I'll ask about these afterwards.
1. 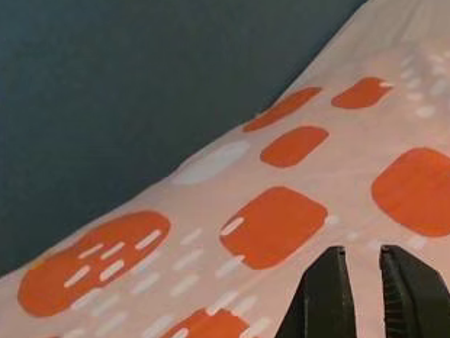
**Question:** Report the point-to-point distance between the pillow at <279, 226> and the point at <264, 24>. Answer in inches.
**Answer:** 16.1

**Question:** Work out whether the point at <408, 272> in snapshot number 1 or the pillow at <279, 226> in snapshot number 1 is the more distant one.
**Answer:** pillow at <279, 226> in snapshot number 1

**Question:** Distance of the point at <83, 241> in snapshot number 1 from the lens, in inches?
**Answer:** 14.8

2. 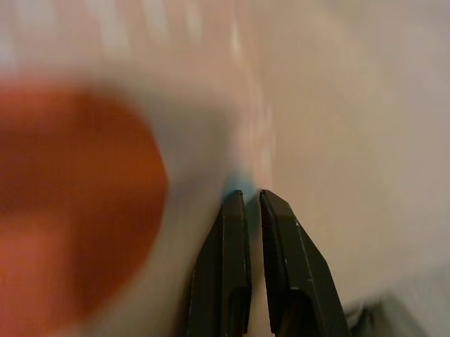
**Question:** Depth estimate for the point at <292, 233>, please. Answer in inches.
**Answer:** 3.1

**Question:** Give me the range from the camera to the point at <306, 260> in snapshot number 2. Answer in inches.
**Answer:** 2.9

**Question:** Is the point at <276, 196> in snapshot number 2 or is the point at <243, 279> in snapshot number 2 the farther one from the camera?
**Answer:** point at <276, 196> in snapshot number 2

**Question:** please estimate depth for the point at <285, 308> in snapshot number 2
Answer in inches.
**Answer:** 2.6

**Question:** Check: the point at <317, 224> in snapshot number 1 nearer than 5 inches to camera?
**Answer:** No.

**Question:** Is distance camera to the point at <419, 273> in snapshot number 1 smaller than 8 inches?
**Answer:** Yes.

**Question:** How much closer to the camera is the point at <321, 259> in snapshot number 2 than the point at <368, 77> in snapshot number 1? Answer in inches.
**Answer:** 13.6

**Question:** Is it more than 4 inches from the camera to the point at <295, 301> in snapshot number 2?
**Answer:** No.

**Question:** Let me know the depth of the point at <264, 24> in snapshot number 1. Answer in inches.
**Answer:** 26.7

